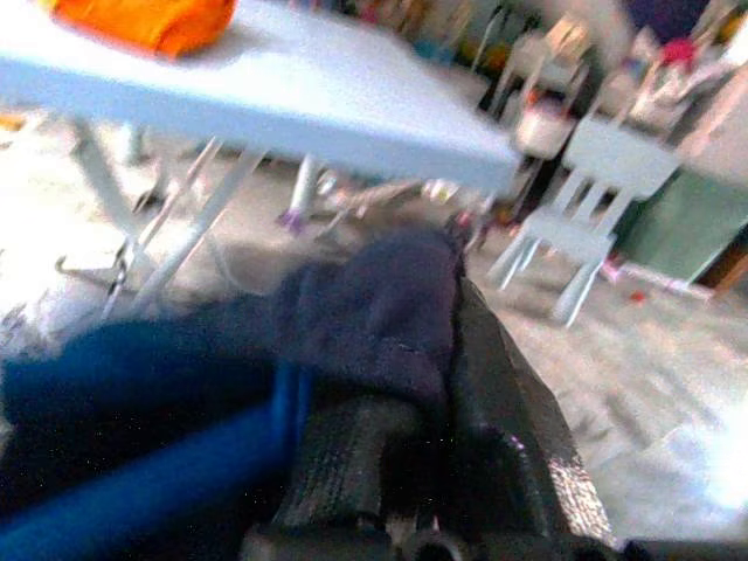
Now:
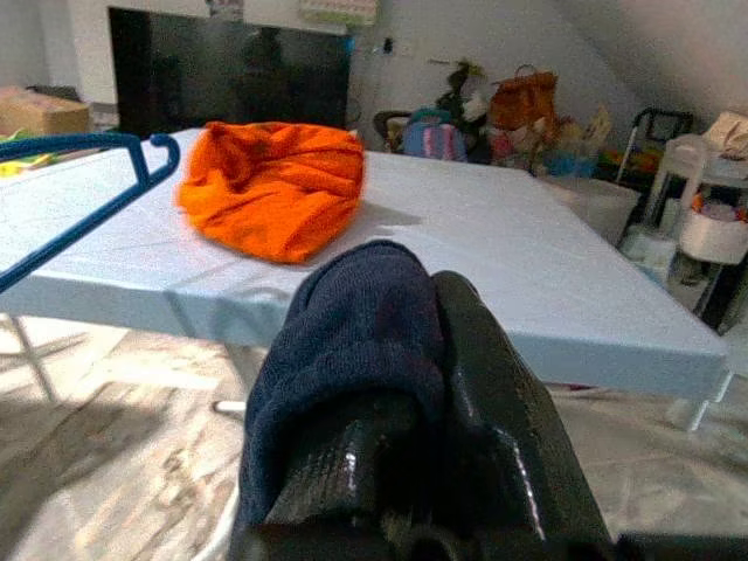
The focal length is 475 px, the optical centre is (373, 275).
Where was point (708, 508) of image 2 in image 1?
hidden
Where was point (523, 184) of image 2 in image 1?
[385, 44]
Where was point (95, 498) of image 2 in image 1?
out of view
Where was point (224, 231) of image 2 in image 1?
[82, 18]
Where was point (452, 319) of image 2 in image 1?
on the gripper
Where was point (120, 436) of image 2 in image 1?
out of view
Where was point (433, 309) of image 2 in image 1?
on the gripper
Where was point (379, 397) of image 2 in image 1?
on the gripper
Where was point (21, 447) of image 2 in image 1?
out of view
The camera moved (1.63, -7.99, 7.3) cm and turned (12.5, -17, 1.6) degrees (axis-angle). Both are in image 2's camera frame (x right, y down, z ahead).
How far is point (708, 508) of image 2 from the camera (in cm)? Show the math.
Match in image 1: hidden, so can't triangulate
Depth ≈ 116.5 cm
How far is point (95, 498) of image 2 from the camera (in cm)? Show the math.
Match in image 1: out of view, so can't triangulate
Depth ≈ 99.5 cm
